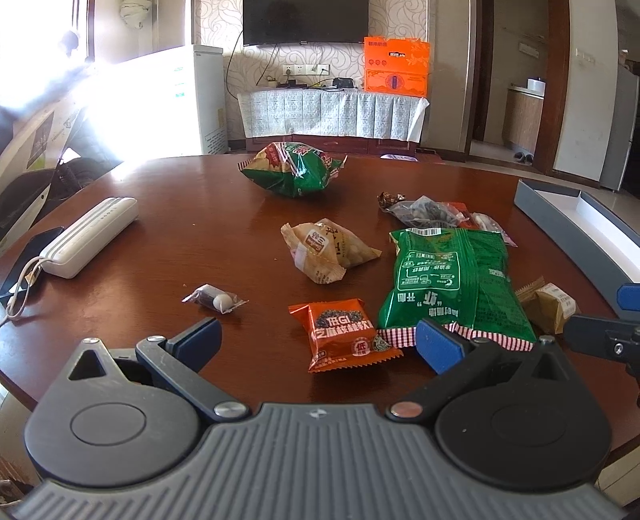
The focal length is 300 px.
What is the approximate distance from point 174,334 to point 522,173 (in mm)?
2855

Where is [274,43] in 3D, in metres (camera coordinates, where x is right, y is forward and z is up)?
(-0.343, 1.862, 1.566)

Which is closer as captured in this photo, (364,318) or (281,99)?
(364,318)

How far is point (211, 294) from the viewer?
22.6 centimetres

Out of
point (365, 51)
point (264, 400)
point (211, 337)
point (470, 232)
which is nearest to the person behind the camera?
point (211, 337)

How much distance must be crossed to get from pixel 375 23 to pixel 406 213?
224.9 cm

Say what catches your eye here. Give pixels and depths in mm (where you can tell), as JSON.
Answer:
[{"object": "orange packet", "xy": [344, 334], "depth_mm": 182}, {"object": "brown table", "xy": [192, 224], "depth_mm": 353}, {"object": "big green bag", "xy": [452, 280], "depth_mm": 183}, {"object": "small clear candy wrapper", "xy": [214, 300]}]

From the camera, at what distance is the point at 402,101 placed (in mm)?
1704

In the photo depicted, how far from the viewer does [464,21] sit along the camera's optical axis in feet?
5.272

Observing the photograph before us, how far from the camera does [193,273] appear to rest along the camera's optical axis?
270 millimetres

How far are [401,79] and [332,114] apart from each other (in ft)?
1.695

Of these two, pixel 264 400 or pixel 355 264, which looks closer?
pixel 264 400

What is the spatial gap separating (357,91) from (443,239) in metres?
1.902

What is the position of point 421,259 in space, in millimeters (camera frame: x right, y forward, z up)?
(74, 209, -8)

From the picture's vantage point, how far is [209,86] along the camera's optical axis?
1.769m

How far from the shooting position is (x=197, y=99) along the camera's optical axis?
1623 mm

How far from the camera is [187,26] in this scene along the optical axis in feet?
5.896

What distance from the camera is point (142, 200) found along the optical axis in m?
0.423
